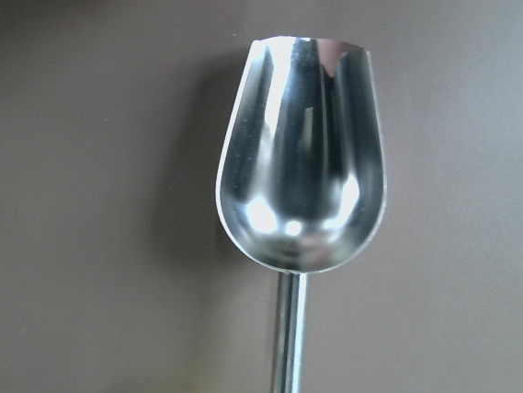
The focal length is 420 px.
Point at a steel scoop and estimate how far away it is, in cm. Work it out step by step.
Pixel: (302, 166)
Edges: (220, 219), (363, 248)
Apparent size = √((363 − 220)² + (248 − 219)²) = 146 px
True size ≈ 8.5 cm
Depth = focal length × true size / apparent size = 420 × 8.5 / 146 = 24.5 cm
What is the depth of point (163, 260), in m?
0.296
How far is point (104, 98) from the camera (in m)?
0.282
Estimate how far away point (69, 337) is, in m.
0.305
